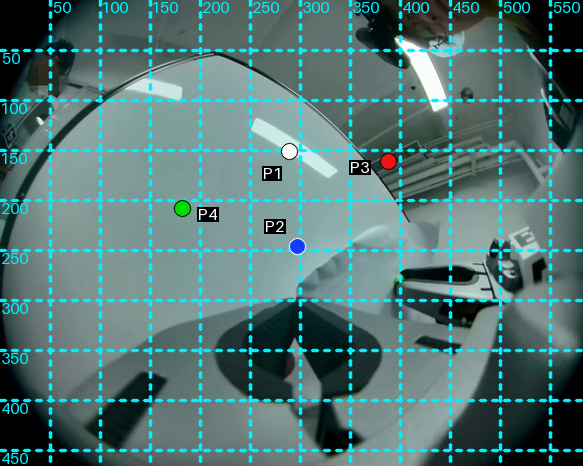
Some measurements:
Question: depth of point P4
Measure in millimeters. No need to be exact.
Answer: ~91 mm

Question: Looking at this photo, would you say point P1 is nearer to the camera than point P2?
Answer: no

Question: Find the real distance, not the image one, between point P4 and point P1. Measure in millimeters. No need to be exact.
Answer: ~156 mm

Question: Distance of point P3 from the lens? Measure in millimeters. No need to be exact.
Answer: ~1461 mm

